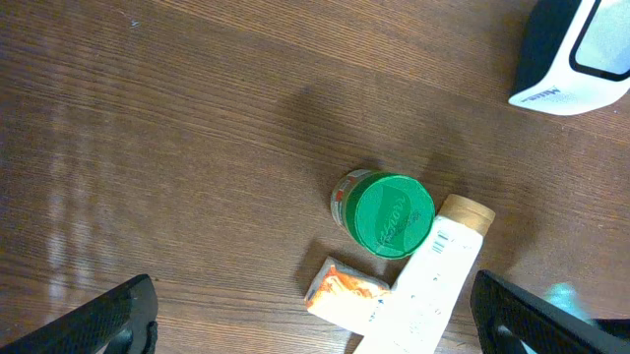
Can you tell how far the point at <496, 129> is from the camera in cm?
34.9 cm from the camera.

Estimate depth: the point at <120, 44>. Measure in cm.
I'd say 27.8 cm.

the depth at the point at <112, 237> in cm?
Estimated at 28.7 cm.

Less than 36 cm from the camera: is that where the point at <47, 139> is?
yes

closer one? the point at <369, 52> / the point at <364, 240>
The point at <364, 240> is closest.

Along the viewing direction, how far away is the point at <433, 69> in cm?
Estimated at 33.1 cm.

